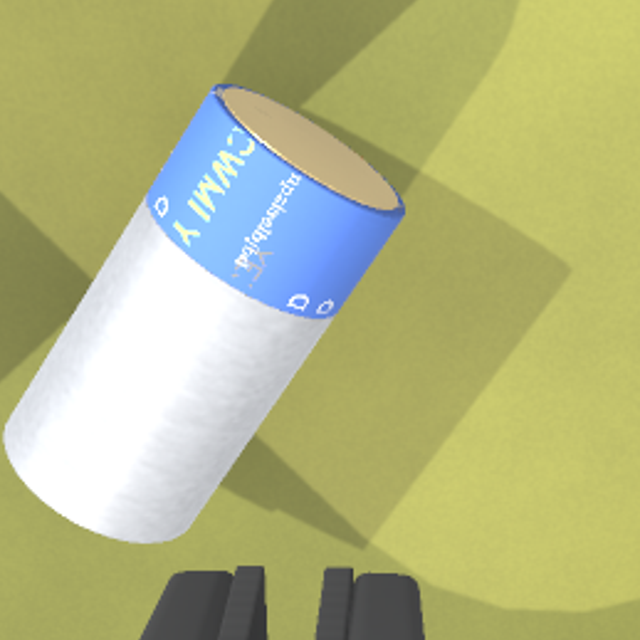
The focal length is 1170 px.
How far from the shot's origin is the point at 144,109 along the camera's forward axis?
0.149 m

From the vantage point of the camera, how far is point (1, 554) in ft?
0.566

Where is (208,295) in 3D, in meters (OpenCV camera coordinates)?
(-0.012, -0.003, 0.129)

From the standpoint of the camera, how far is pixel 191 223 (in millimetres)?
128

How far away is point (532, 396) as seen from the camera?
15.8cm

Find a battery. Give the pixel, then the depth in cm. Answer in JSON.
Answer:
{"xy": [198, 317], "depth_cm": 13.0}

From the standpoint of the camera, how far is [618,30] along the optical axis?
5.53 inches

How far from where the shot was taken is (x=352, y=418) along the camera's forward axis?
0.529 feet

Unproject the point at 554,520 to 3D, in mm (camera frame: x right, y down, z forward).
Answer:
(33, 29, 164)

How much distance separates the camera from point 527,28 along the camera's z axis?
141mm

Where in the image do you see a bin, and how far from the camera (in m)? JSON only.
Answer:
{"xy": [604, 327], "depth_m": 0.154}

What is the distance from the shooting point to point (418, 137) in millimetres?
147
